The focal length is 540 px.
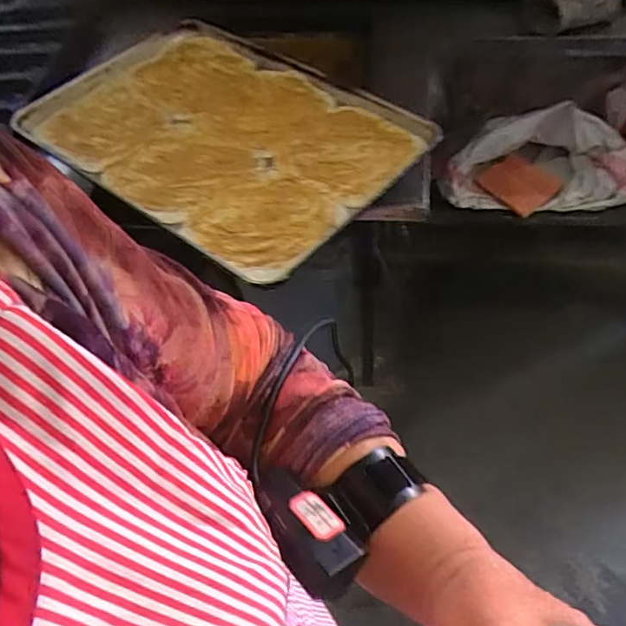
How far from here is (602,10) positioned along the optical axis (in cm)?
117.3

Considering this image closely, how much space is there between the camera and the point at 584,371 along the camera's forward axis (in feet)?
4.955

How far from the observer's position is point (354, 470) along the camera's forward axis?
29.6 cm

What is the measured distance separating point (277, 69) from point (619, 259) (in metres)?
1.275

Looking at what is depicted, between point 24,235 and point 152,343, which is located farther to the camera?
point 152,343

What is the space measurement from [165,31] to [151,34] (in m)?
0.042

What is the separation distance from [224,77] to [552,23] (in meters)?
0.755

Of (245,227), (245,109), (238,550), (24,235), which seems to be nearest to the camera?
(24,235)

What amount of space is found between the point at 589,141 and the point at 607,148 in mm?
57

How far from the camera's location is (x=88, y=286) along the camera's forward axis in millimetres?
222

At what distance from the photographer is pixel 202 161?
0.877 m

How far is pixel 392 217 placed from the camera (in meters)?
0.865

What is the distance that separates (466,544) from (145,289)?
0.201 m

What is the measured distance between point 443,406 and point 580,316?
52.7 centimetres

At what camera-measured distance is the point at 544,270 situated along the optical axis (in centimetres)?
167.4

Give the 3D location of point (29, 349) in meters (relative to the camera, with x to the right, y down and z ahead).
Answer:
(-0.089, 0.012, 0.176)

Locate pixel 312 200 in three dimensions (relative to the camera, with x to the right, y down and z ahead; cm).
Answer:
(0.1, -15.9, 79.1)

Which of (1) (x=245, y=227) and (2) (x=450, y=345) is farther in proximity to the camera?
(2) (x=450, y=345)

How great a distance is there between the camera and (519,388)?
1509 mm

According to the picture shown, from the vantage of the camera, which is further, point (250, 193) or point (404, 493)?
point (250, 193)

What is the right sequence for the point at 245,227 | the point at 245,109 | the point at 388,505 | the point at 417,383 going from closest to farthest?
the point at 388,505 → the point at 245,227 → the point at 245,109 → the point at 417,383

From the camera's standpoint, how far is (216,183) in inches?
32.45

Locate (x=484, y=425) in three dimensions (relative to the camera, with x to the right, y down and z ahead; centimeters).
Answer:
(48.2, 31.7, 145.5)
